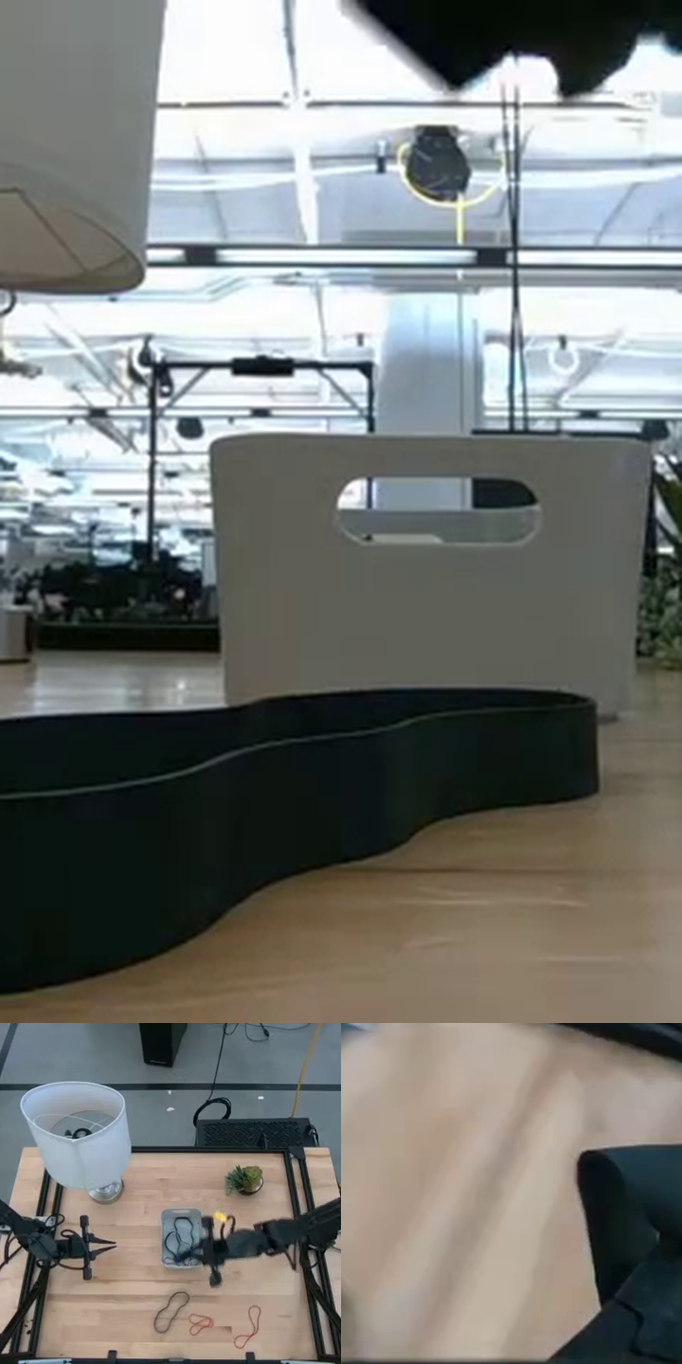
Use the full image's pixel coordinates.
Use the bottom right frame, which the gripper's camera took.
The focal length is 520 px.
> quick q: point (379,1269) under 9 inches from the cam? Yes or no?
no
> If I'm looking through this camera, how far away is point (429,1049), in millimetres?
449
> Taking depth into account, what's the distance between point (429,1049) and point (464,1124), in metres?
0.092
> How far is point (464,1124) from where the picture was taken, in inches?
15.6
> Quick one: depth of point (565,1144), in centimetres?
39.4
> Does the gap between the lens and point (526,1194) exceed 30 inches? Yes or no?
no
